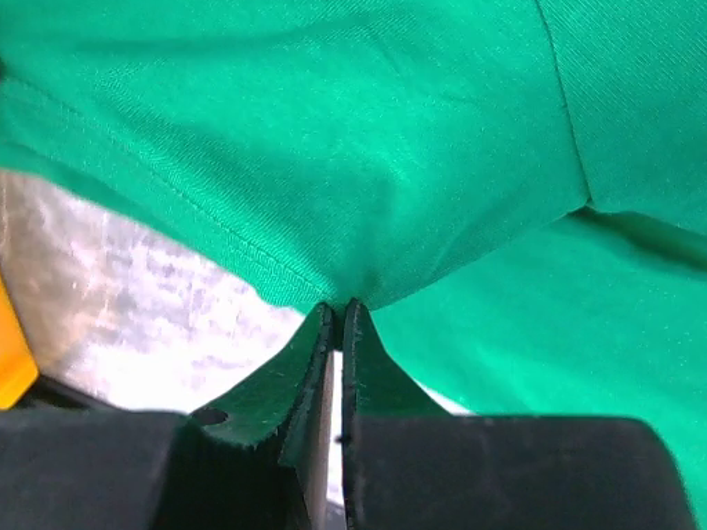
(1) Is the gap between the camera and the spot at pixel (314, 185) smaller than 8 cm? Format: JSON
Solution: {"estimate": false}
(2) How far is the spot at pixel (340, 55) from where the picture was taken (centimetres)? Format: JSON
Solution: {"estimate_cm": 13.4}
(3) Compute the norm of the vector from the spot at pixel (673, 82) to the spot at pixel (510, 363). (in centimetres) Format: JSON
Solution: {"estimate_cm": 11.6}
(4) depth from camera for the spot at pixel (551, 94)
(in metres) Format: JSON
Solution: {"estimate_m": 0.131}
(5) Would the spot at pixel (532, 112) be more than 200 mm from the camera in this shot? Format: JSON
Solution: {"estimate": false}
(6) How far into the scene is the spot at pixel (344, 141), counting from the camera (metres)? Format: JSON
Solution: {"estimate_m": 0.140}
